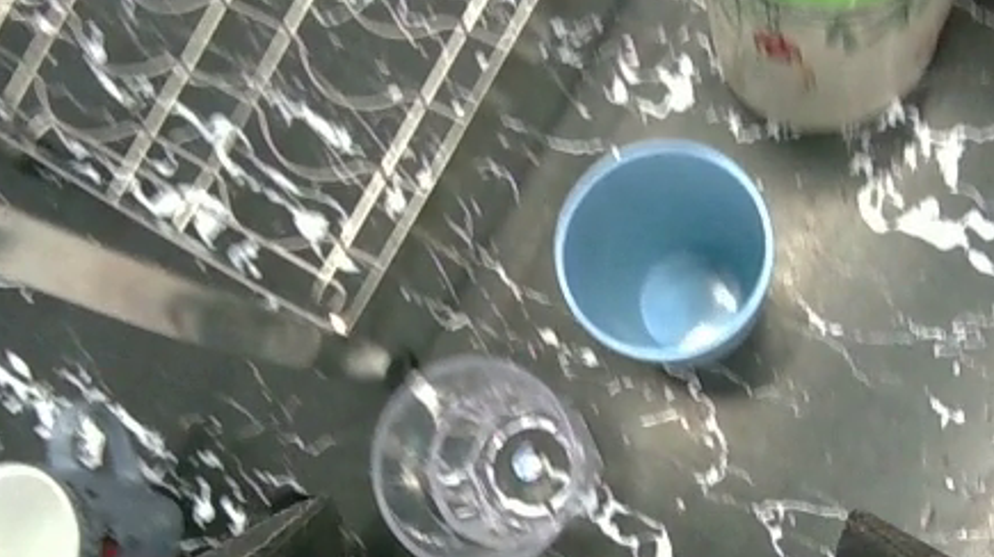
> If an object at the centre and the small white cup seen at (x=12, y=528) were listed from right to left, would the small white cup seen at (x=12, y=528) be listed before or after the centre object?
after
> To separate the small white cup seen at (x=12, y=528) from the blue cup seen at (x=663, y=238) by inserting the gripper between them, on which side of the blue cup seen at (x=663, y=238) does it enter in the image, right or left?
left
